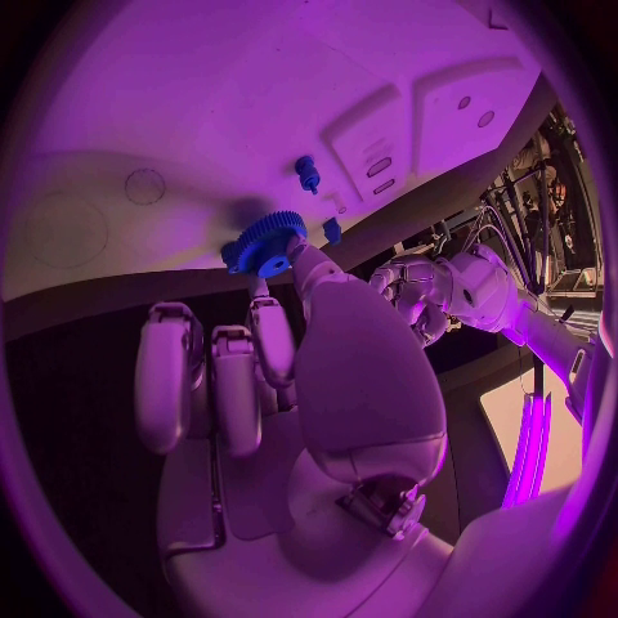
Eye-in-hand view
Q1. Where along the depth axis is the spot at (192,281), counting from the camera? No need to be exact. Don't use digits.
A1. nineteen centimetres

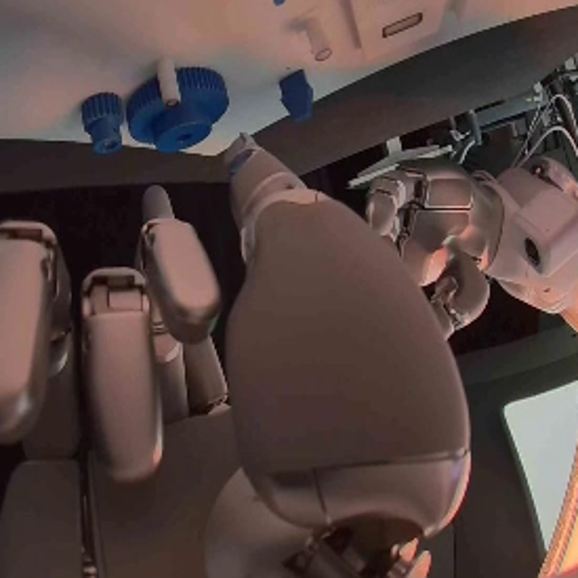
Q2. Where along the depth axis is the spot at (188,162), counting from the camera? No need to be exact. Don't use digits.
A2. twenty-eight centimetres

